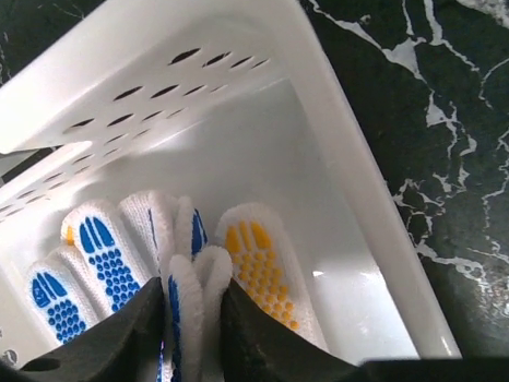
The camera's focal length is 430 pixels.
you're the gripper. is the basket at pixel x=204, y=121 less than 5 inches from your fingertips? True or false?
true
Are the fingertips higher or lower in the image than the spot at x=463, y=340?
higher
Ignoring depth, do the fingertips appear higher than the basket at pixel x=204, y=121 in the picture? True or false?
false
